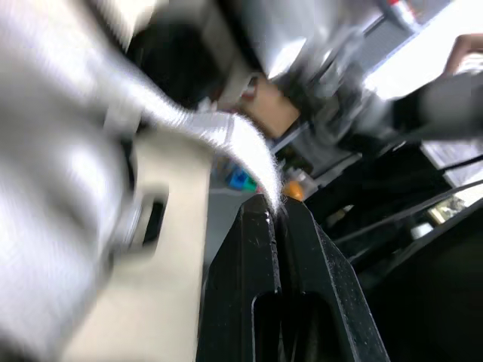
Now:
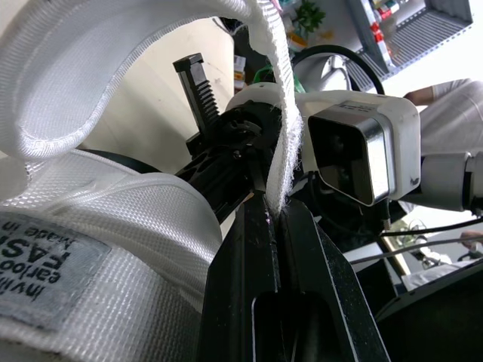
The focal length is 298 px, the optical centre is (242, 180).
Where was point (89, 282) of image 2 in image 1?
out of view
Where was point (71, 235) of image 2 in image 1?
out of view
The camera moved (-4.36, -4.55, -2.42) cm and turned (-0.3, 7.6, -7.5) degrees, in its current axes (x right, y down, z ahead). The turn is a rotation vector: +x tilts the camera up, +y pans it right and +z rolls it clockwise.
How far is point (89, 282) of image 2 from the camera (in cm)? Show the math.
Same point in image 1: out of view, so can't triangulate
Depth ≈ 6.0 cm
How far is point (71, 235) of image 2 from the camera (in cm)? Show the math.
Same point in image 1: out of view, so can't triangulate
Depth ≈ 6.7 cm
